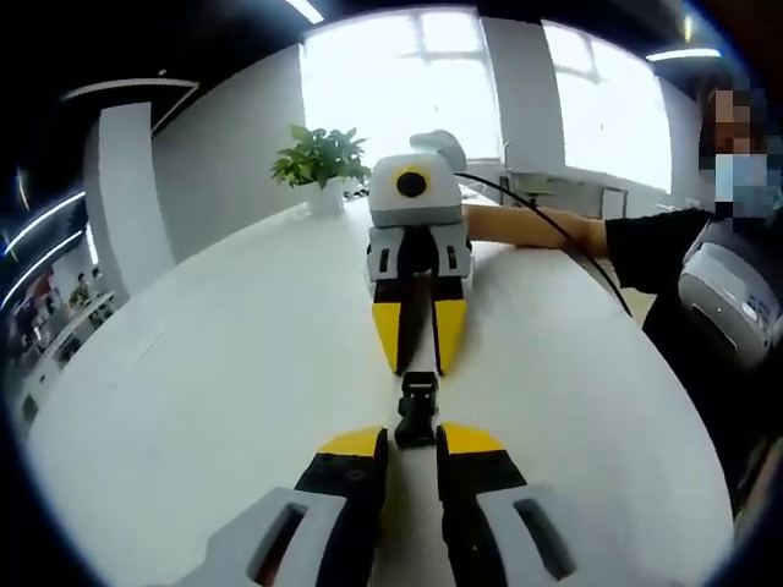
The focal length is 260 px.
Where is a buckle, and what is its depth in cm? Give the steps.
Location: (416, 409)
Edge pixels: (397, 408), (435, 411)
Size in the image = √((435 - 397)² + (411 - 408)²) = 38 px
Actual size ≈ 2.0 cm
Distance from the camera = focal length × actual size / size in the image = 260 × 2.0 / 38 = 13.7 cm
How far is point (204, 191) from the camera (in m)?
2.12
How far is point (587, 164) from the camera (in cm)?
170.9
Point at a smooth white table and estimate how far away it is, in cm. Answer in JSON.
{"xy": [220, 367], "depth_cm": 18.8}
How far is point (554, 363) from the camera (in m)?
0.15
